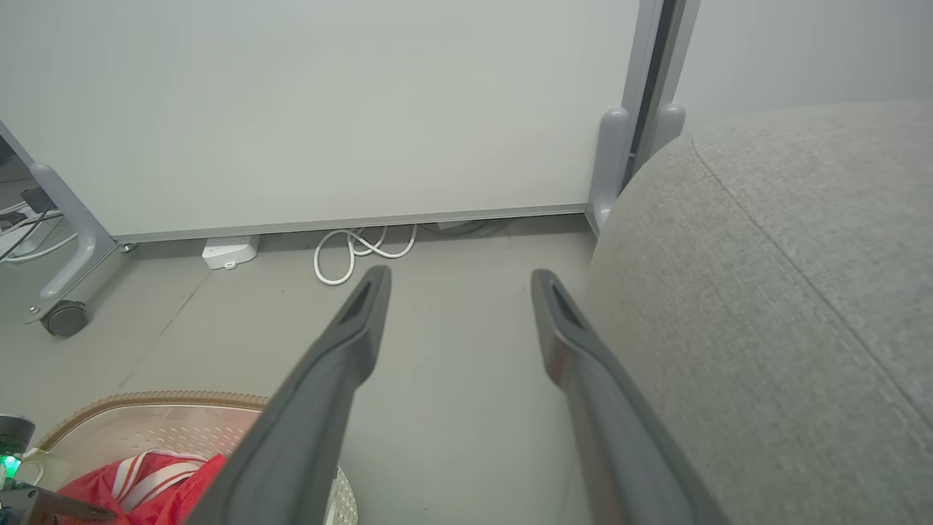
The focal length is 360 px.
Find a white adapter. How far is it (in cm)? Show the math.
Pixel: (229, 253)
Edge pixels: (202, 255), (256, 251)
Size in pixels = √((256 − 202)² + (255 − 251)²) = 54 px
Actual size ≈ 10.0 cm
Distance from the camera = focal length × actual size / size in pixels = 360 × 10.0 / 54 = 66.7 cm
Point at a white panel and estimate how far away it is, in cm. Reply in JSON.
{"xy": [328, 109], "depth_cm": 50.9}
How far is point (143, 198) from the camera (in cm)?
61.6
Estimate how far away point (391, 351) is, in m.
0.53
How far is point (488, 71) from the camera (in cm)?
47.3
